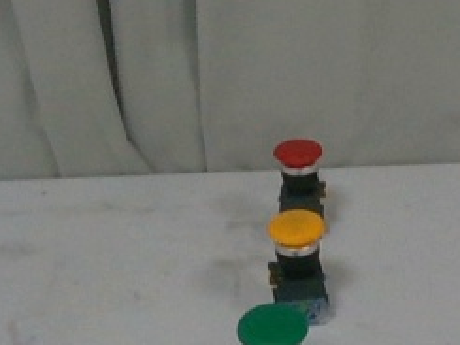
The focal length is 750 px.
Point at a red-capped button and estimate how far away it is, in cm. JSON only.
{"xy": [296, 153], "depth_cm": 57.8}
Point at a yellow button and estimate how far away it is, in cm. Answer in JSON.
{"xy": [296, 229], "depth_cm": 48.0}
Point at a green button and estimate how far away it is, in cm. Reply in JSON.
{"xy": [270, 330], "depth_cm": 39.9}
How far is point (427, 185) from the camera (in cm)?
67.9
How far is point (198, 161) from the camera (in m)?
0.703
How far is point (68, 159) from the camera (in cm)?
69.2
